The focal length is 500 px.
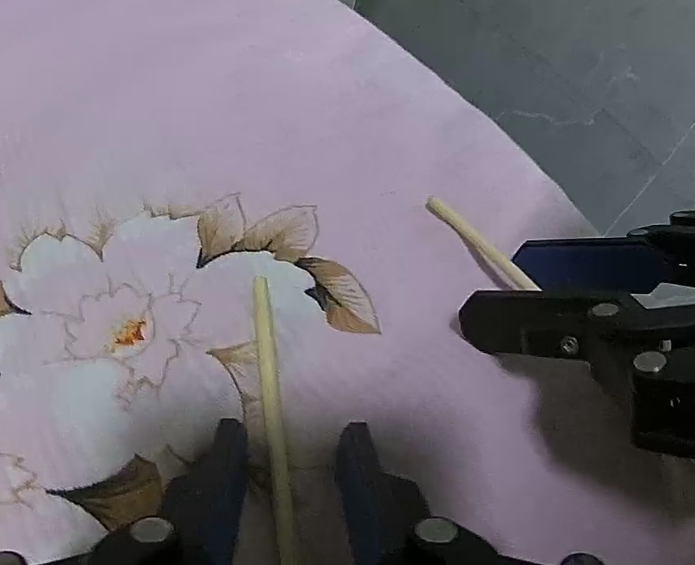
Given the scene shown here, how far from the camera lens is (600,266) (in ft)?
0.506

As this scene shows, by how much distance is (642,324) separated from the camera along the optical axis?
97 mm

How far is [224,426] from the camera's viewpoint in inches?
4.43

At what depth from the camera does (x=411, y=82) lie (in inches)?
9.09

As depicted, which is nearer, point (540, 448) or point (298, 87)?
point (540, 448)

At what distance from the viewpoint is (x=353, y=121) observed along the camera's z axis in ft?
0.667

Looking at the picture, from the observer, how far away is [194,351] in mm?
134

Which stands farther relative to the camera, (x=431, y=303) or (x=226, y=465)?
(x=431, y=303)

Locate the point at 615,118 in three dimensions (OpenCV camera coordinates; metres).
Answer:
(0.358, -0.218, 0.567)

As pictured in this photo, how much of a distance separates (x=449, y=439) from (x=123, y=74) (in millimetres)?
197

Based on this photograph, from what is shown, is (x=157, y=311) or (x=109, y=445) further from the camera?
(x=157, y=311)

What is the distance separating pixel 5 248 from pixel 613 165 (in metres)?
0.687

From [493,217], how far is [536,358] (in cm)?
6.1

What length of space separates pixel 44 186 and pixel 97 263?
0.141ft

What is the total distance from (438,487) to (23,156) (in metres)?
0.184

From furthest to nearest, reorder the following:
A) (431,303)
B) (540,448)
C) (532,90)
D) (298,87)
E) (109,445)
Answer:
(532,90)
(298,87)
(431,303)
(540,448)
(109,445)

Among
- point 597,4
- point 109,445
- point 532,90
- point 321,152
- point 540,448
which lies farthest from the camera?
point 532,90

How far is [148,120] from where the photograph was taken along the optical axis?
18.0cm

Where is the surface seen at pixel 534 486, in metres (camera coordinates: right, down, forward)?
(0.056, 0.058, 0.129)

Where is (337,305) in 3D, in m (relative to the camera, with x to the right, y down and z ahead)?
(-0.003, 0.007, 0.152)

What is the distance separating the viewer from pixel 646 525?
12.7cm

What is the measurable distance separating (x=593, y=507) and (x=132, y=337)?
5.81 inches

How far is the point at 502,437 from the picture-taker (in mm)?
137
